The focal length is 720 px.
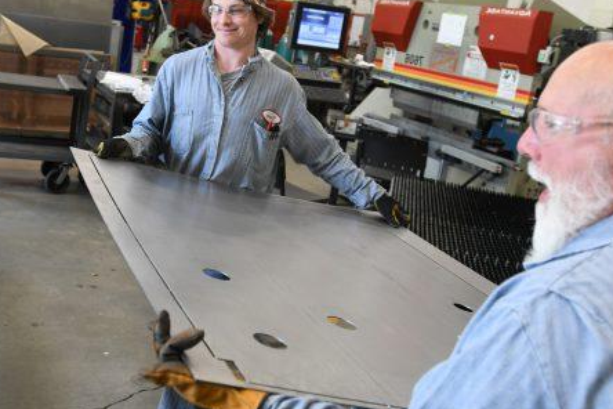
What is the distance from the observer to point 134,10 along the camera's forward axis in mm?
8966

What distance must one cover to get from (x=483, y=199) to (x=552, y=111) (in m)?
2.52

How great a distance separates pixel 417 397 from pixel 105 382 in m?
2.00

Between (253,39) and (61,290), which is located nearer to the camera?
(253,39)

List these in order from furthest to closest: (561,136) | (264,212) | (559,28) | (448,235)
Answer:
(559,28) → (448,235) → (264,212) → (561,136)

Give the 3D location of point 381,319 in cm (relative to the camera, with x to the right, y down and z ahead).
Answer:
(16, 25, 161)

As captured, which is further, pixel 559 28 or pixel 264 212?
pixel 559 28

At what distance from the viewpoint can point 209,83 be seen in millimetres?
2376

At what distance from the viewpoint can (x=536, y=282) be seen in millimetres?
926

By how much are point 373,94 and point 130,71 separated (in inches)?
180

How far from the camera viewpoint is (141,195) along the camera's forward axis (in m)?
2.07

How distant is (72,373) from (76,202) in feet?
7.76

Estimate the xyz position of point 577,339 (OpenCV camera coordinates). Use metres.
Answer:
(0.30, 0.15, 0.84)

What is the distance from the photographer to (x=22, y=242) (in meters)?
3.91

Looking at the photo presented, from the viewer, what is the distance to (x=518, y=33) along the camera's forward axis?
4116 millimetres

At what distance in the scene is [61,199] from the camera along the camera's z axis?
485 cm

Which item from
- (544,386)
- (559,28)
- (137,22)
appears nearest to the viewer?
(544,386)

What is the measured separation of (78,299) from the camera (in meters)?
3.35

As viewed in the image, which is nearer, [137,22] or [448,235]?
[448,235]

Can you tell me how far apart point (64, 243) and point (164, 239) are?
8.22ft

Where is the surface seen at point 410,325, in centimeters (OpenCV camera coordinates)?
(22, 26, 161)

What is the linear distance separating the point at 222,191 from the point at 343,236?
44cm

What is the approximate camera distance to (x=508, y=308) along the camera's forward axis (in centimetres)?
91
